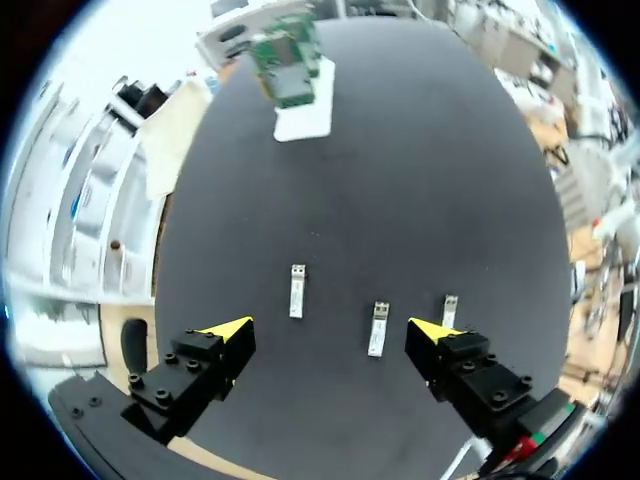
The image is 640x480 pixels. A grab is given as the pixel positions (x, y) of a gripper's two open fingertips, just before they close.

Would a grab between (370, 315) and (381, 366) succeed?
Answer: No

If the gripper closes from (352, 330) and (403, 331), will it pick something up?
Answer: Yes

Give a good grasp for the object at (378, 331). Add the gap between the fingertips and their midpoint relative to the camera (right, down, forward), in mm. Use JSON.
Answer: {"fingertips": [[358, 327], [398, 328]], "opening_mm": 41, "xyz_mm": [50, 85, 198]}

